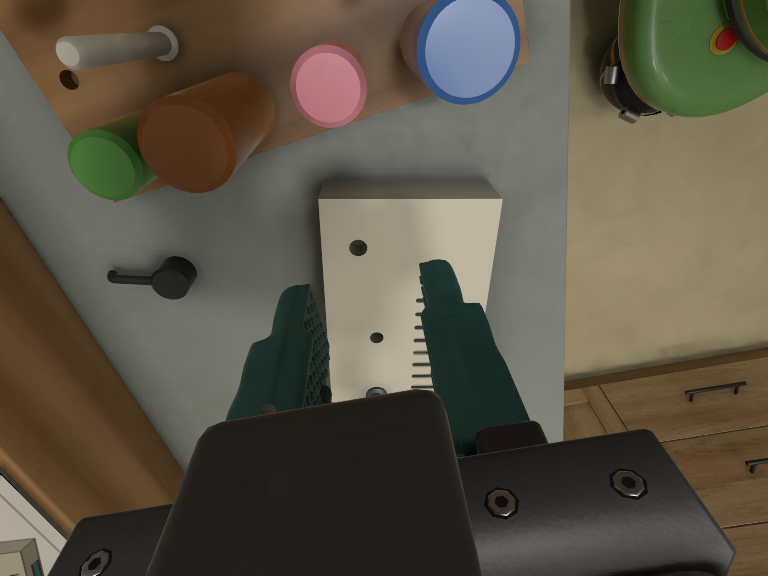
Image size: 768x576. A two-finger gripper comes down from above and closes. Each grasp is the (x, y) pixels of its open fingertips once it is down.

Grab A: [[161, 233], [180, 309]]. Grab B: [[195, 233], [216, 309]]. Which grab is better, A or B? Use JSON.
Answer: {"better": "A", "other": "slips"}

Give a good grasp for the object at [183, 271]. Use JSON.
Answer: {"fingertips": [[155, 231], [174, 310]]}

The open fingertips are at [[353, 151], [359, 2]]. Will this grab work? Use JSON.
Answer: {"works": true}

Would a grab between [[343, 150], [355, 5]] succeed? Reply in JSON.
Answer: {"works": true}

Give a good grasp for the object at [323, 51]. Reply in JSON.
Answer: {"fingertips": [[272, 17], [398, 119]]}

